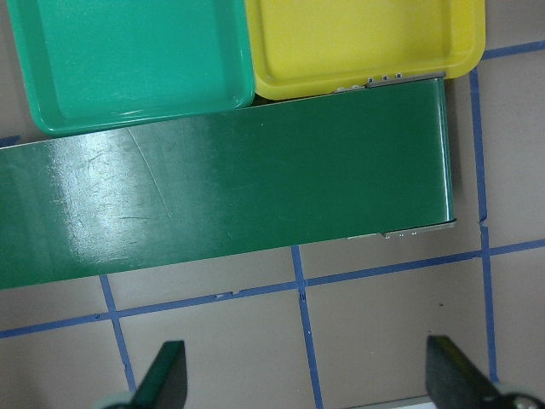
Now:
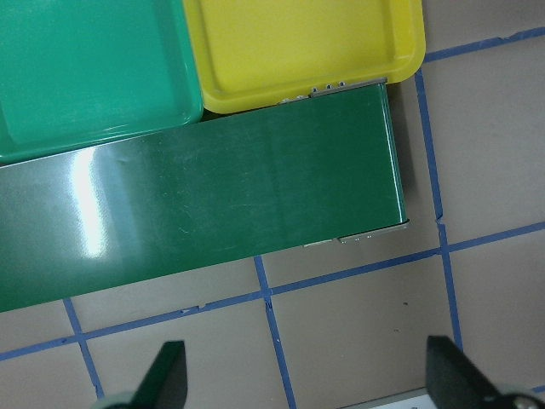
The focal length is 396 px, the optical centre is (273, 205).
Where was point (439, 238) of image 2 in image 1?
[481, 240]
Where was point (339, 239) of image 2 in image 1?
[383, 234]
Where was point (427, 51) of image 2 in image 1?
[486, 48]
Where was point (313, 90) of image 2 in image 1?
[369, 81]
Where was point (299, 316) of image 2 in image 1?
[332, 310]
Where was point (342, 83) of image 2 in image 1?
[399, 75]
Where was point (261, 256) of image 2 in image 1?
[299, 246]
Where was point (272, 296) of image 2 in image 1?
[307, 288]
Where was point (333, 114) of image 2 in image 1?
[388, 106]
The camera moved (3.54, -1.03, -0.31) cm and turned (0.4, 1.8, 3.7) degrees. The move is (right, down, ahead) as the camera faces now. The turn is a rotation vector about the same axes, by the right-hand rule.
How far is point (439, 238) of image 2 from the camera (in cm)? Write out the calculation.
Match in image 1: (481, 240)
Lens distortion: small
Corrected for the turn = (481, 240) rotated by (-0.4, -1.8, -3.7) degrees = (467, 229)
Parallax in x = 467 - 439 = 28 px
Pixels from centre = 467 - 273 = 194 px
Depth = (focal length * move right - pixels from centre * move ahead) / parallax = (396 * 3.54 - 194 * (-0.31)) / 28 = (1401.84 - (-60.14)) / 28 = 1461.98 / 28 = 52.2 cm
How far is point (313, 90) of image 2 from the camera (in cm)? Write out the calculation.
Match in image 1: (369, 81)
Lens distortion: small
Corrected for the turn = (369, 81) rotated by (-0.4, -1.8, -3.7) degrees = (348, 79)
Parallax in x = 348 - 313 = 35 px
Pixels from centre = 348 - 273 = 75 px
Depth = (focal length * move right - pixels from centre * move ahead) / parallax = (396 * 3.54 - 75 * (-0.31)) / 35 = (1401.84 - (-23.25)) / 35 = 1425.09 / 35 = 40.7 cm
